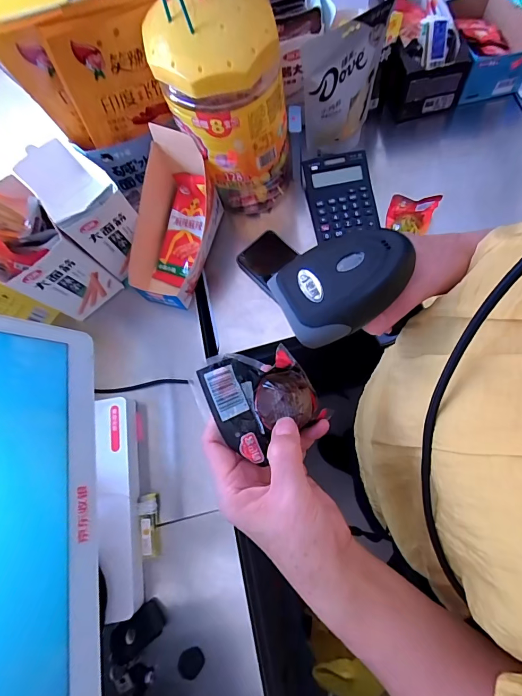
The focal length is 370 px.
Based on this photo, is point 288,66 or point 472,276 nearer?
point 472,276

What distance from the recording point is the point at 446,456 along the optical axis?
0.20 meters

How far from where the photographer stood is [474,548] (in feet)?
0.61

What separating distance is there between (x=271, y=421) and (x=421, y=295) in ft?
0.44

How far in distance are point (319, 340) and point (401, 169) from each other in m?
0.50

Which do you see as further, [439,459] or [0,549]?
[0,549]

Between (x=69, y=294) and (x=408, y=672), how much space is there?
20.97 inches

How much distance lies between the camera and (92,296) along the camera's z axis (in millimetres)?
556

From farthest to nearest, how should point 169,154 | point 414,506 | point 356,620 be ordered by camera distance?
1. point 169,154
2. point 414,506
3. point 356,620

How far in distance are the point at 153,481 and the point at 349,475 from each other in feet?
2.67

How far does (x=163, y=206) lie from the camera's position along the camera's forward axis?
0.57 meters

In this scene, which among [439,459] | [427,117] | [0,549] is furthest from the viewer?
[427,117]

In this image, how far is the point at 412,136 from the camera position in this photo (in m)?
0.61

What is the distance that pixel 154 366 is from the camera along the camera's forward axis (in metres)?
0.57

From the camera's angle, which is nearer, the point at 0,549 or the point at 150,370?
the point at 0,549

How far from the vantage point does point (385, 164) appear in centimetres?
57.9

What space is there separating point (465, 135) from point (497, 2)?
230 mm

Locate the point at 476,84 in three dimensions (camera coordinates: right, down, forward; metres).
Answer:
(0.360, -0.436, 0.549)

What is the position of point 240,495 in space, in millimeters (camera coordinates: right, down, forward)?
(-9, 91, 233)

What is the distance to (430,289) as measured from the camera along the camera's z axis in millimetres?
238

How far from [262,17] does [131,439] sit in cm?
52.1

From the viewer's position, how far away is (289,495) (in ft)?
0.71

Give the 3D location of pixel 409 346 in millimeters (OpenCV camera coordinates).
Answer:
(121, -1, 275)
